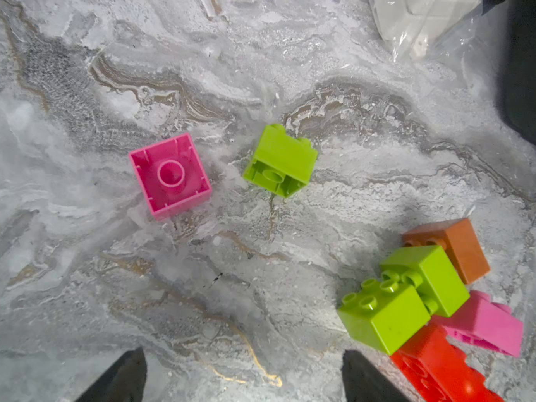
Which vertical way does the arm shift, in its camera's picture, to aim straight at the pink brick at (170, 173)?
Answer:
Up.
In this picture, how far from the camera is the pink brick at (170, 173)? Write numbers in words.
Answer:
Thirteen centimetres.
